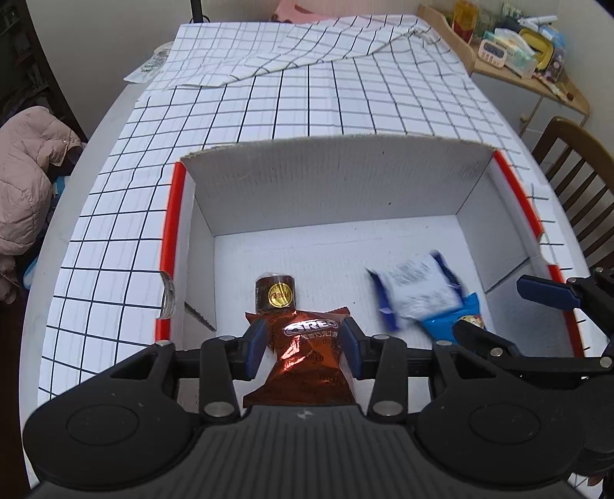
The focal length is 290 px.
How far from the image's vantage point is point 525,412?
46 millimetres

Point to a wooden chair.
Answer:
(575, 169)

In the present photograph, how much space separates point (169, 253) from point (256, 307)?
94 mm

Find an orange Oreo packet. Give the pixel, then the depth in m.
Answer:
[303, 357], 0.182 m

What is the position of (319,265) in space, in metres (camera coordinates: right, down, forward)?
(0.015, 0.010, 0.273)

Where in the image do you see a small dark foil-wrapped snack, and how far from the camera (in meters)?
(276, 292), 0.231 meters

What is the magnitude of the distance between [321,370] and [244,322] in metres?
0.096

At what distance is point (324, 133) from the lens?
36.8cm

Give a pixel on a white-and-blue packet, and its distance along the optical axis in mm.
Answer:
[416,286], 244 mm

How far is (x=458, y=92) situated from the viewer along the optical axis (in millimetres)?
451

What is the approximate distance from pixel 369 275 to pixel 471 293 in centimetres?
11.3

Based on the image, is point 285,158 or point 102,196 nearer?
point 285,158

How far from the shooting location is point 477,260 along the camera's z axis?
0.269 m

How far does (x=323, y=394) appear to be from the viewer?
17.1 centimetres

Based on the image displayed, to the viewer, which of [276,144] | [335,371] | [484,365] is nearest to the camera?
[484,365]

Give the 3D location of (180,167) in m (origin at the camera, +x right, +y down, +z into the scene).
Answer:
(-0.092, -0.065, 0.193)

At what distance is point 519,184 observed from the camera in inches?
7.57

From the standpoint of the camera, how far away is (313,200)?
0.260 m

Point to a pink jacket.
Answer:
[23,192]

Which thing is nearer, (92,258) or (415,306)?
(415,306)

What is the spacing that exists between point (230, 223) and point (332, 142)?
126 mm

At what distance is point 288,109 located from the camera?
393 millimetres

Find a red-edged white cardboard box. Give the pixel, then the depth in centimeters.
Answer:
[337,184], 24.4 centimeters
